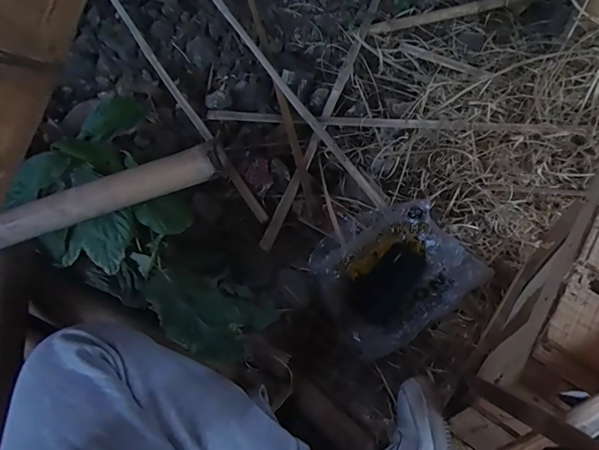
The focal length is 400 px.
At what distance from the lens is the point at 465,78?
0.973 metres

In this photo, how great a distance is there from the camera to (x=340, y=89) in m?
1.032

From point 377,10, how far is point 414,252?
31.25 inches

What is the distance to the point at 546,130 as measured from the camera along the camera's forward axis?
33.32 inches

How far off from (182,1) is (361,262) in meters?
0.963

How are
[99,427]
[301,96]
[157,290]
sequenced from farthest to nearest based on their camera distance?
1. [301,96]
2. [157,290]
3. [99,427]

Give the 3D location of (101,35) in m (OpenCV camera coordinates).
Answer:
(-0.551, -0.533, 1.179)

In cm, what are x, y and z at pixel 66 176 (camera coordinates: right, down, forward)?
(-38.2, -8.0, 69.8)

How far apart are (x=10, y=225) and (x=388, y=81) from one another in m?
0.882

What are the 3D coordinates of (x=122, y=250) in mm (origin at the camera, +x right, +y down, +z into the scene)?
(-285, 41, 677)

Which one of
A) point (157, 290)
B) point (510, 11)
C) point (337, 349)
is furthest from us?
point (510, 11)

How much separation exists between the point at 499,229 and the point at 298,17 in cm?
84.3

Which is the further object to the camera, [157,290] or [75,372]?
[157,290]

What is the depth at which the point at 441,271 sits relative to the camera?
0.731 metres

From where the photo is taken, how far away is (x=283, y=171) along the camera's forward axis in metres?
0.914

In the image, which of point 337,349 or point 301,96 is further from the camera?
point 301,96

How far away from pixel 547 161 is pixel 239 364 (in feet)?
2.421

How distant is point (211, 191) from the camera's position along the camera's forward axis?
0.874m

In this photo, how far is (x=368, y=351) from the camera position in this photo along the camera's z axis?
0.687 meters

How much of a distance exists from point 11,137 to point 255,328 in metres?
0.585

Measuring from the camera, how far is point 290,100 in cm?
98.3

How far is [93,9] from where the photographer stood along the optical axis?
1.089 m

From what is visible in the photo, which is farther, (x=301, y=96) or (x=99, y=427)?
(x=301, y=96)
